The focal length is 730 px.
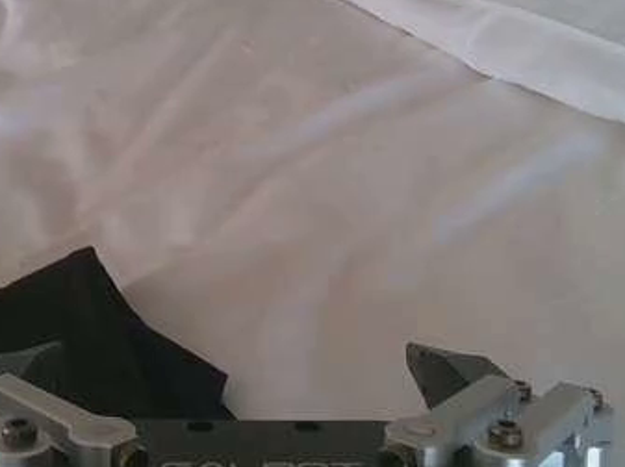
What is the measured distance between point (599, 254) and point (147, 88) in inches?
10.72

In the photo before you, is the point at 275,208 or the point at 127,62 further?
the point at 127,62

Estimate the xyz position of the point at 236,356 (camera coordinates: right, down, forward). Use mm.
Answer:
(-29, 45, 270)

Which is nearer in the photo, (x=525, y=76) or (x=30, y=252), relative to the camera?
(x=30, y=252)

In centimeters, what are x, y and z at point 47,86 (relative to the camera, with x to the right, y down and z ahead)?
(-17.7, -9.8, 46.2)

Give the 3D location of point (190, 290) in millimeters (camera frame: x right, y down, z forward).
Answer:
(-51, 24, 301)

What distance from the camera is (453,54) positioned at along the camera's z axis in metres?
0.412

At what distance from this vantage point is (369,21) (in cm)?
47.0

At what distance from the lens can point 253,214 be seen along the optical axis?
332 mm

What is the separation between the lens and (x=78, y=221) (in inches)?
13.71

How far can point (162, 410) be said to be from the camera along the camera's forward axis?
0.240 meters

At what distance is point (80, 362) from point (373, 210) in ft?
0.458

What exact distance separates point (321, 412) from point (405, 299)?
57 mm

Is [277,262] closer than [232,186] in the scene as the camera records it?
Yes

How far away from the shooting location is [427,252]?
0.970ft

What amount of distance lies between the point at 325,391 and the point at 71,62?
13.93 inches

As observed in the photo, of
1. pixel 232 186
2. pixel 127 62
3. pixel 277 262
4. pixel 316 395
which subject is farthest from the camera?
pixel 127 62

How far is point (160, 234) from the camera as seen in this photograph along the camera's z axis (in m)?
0.332

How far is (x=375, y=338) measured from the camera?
0.267 m

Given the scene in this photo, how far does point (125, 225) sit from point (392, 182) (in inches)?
4.97

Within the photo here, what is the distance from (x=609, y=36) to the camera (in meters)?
0.337

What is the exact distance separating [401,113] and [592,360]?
168 mm

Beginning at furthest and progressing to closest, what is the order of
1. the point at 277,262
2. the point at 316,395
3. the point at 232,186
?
the point at 232,186
the point at 277,262
the point at 316,395
